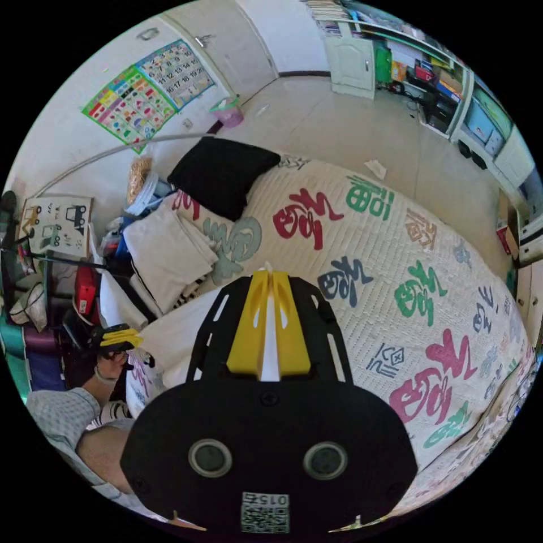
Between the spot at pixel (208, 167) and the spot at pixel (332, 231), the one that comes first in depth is the spot at pixel (332, 231).
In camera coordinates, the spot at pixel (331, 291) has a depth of 0.25 m.
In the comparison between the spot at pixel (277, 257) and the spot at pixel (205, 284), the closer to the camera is the spot at pixel (277, 257).
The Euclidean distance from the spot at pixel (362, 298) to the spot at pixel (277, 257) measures 0.16 m.
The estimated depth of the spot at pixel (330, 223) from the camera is 0.27 m.
